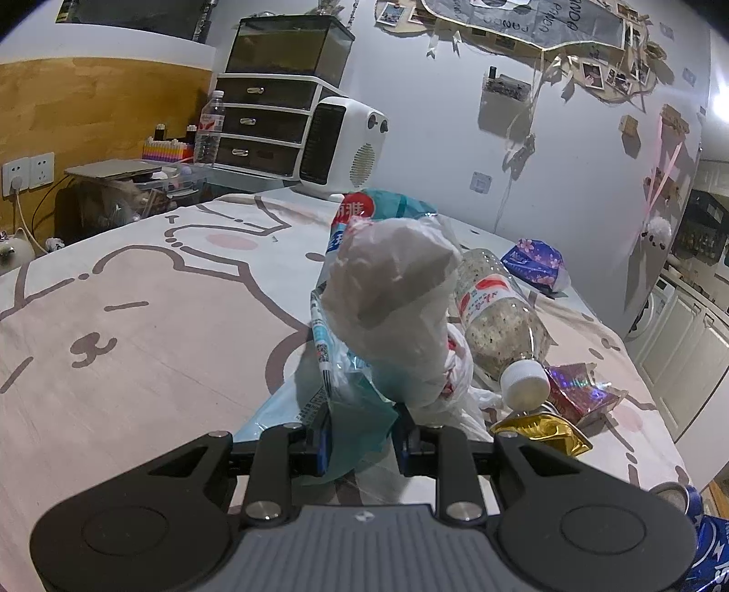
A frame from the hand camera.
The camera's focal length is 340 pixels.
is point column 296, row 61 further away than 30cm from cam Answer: yes
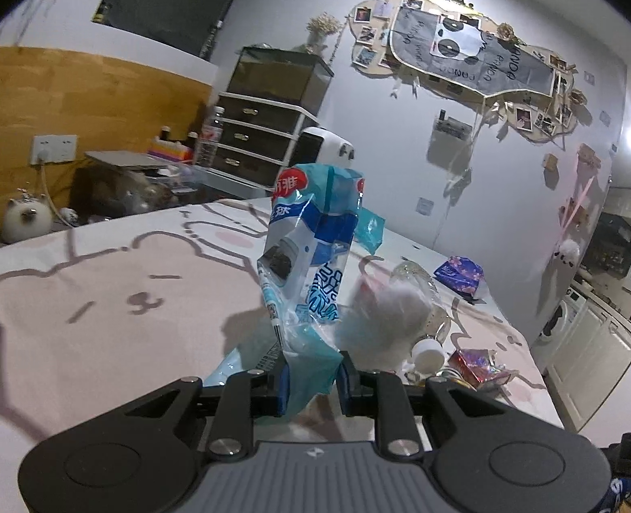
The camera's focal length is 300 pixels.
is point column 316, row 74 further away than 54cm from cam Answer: yes
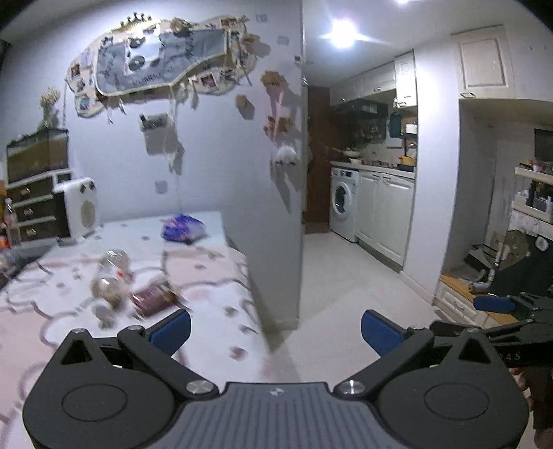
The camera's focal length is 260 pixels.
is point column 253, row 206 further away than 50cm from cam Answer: yes
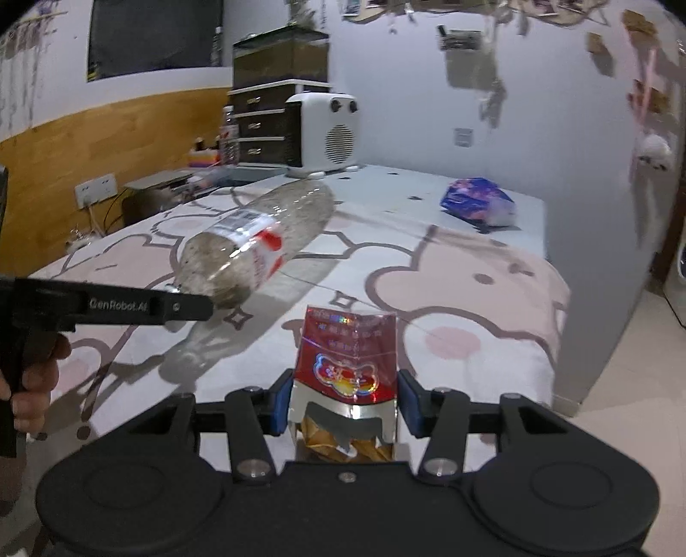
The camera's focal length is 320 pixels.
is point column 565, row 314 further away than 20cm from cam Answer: yes
